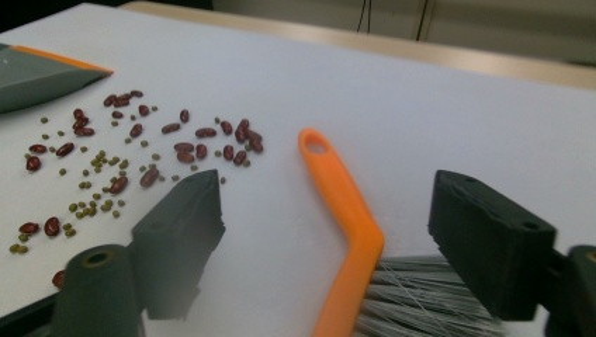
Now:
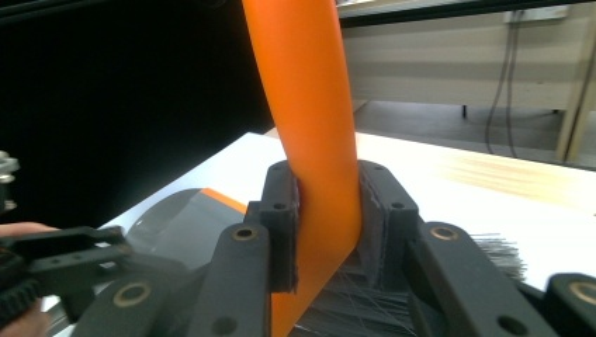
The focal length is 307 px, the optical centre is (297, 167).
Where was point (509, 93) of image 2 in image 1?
[370, 21]
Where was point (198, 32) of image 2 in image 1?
out of view
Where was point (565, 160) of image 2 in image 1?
hidden
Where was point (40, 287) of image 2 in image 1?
moved
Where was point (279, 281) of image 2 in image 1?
on the gripper
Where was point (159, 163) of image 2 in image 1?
out of view
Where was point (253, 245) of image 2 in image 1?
on the gripper
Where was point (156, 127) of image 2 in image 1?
out of view
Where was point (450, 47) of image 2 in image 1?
out of view
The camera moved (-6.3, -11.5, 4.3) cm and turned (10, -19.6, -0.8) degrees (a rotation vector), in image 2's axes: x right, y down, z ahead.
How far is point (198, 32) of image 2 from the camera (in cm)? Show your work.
Match in image 1: out of view, so can't triangulate
Estimated depth ≈ 92.2 cm
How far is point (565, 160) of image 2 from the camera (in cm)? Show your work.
Match in image 1: hidden, so can't triangulate
Estimated depth ≈ 123.0 cm
